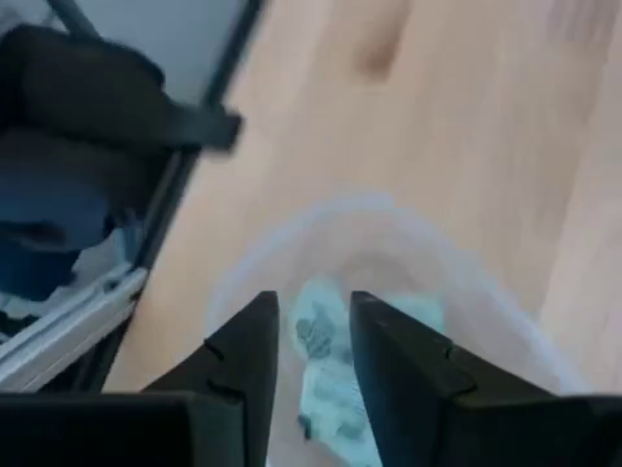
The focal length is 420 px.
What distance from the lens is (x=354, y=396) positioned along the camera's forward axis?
178mm

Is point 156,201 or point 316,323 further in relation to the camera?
point 156,201

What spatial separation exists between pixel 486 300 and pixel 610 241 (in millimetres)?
52

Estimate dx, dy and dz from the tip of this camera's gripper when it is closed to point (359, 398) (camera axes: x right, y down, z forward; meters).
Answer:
(0.020, 0.050, 0.067)

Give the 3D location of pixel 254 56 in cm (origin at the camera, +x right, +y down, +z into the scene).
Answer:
(-3.5, -10.8, 25.3)

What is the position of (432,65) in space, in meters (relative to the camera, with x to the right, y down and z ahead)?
(0.061, -0.085, 0.219)

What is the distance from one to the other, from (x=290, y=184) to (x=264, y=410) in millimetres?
156

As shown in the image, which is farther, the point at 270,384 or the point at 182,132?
the point at 182,132

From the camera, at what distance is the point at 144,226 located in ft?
0.785

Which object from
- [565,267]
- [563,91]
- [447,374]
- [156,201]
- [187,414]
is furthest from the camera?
[156,201]

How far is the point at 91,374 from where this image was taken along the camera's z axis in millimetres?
218

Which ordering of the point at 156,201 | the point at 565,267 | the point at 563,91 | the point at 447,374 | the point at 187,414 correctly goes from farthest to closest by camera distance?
the point at 156,201, the point at 563,91, the point at 565,267, the point at 447,374, the point at 187,414

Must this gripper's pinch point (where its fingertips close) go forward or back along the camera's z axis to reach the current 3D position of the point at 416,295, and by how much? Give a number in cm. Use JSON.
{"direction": "forward", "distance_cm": 8.0}

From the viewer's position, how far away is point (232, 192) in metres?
0.230

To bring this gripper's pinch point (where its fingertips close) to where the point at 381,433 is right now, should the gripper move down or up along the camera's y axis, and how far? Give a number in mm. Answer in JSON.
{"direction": "down", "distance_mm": 21}

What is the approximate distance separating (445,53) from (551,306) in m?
0.131

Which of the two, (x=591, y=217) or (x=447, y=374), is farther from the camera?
(x=591, y=217)

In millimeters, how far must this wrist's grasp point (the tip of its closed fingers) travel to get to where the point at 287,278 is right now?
99

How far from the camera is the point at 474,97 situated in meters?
0.209

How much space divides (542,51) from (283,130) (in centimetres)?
13.0

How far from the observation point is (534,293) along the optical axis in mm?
178

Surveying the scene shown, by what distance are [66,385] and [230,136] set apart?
0.546 ft

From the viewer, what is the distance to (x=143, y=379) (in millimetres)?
212

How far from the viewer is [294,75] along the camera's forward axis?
241mm

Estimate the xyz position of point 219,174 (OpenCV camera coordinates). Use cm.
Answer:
(-5.3, -3.4, 23.6)

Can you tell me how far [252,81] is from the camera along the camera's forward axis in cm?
24.9

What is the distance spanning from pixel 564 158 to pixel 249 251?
0.149 m
